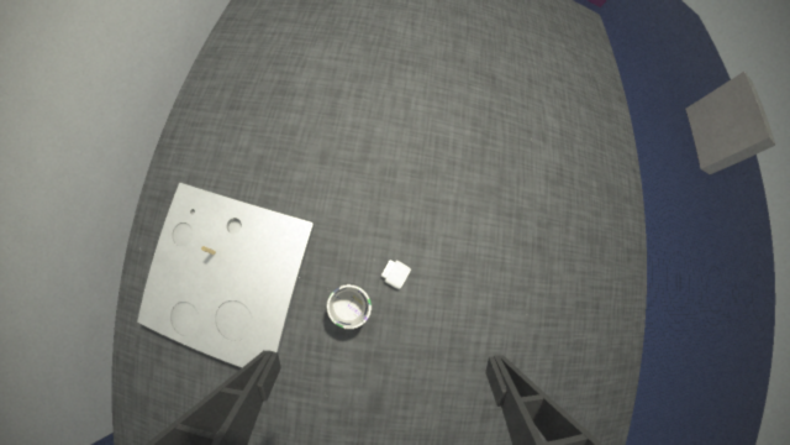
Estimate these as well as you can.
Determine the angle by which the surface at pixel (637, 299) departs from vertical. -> about 90 deg
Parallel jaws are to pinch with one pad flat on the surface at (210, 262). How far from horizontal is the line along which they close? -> about 90 deg
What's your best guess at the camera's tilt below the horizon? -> about 74 deg
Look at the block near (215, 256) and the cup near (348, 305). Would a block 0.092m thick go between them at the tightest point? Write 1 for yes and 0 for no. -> 0
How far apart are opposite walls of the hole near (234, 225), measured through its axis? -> about 0.020m
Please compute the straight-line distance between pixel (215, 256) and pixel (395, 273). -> about 0.219m
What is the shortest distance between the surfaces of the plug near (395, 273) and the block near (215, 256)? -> about 0.095m
